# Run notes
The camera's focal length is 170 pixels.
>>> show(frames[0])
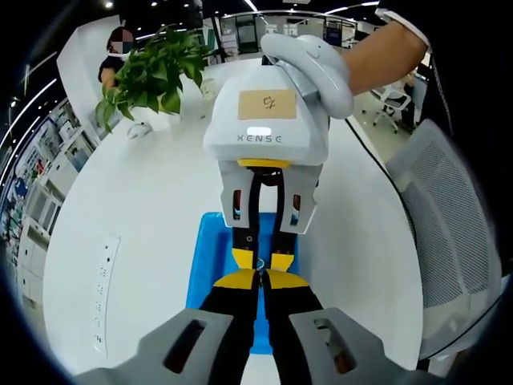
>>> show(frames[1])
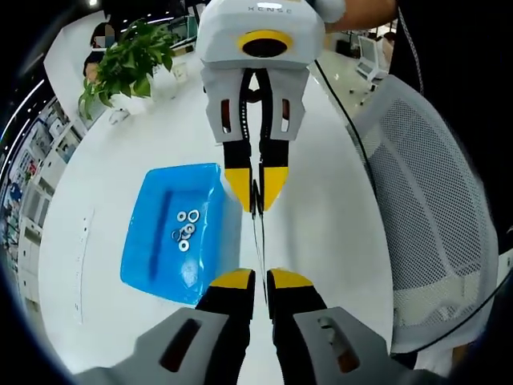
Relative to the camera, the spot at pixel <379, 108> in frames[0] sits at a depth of 191.9 cm.
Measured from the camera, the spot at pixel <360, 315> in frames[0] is 15.6 cm away.
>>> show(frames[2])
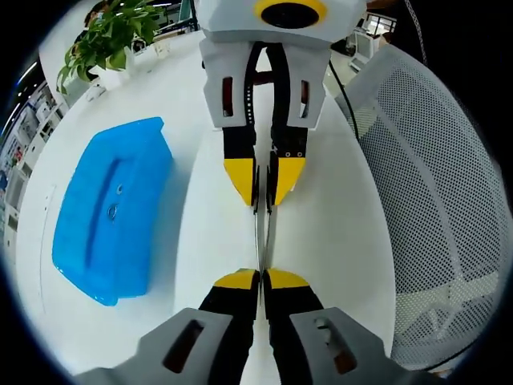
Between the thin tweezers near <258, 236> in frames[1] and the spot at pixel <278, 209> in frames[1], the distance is 4.6 cm.
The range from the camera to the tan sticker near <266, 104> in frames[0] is 6.6 cm.
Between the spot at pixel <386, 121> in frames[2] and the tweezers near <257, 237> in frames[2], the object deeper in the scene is the spot at pixel <386, 121> in frames[2].
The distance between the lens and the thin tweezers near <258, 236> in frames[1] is 21.1 cm.
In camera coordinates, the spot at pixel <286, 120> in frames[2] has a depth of 10.4 cm.
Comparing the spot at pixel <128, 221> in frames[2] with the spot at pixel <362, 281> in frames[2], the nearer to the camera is the spot at pixel <128, 221> in frames[2].
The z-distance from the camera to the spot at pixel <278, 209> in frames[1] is 22.8 cm.
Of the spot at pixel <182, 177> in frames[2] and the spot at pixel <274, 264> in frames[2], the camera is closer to the spot at pixel <274, 264> in frames[2].
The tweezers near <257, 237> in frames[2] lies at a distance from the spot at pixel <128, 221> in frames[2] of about 10.4 cm.
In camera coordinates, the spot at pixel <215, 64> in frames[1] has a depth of 8.6 cm.
